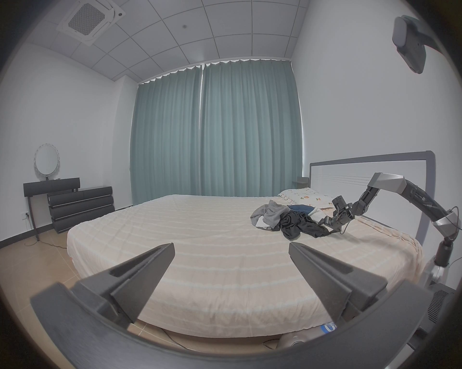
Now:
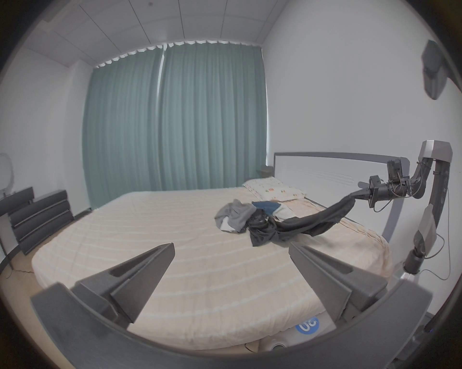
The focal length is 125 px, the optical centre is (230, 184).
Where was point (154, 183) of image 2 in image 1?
[194, 189]
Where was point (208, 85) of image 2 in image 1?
[245, 101]
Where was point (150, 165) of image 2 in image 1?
[192, 172]
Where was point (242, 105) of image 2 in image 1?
[277, 118]
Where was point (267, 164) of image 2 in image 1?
[303, 176]
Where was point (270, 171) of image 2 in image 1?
[306, 182]
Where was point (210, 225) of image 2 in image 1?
[246, 222]
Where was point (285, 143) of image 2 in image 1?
[320, 153]
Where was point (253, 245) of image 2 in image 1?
[286, 240]
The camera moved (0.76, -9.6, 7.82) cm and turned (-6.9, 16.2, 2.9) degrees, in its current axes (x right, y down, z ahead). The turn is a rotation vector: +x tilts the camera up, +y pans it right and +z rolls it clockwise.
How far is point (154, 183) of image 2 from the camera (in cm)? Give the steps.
In image 1: (194, 189)
Lens distortion: too large to triangulate
Estimated depth ~ 173.7 cm
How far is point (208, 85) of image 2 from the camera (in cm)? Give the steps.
In image 1: (245, 101)
Lens distortion: too large to triangulate
Estimated depth ~ 156.9 cm
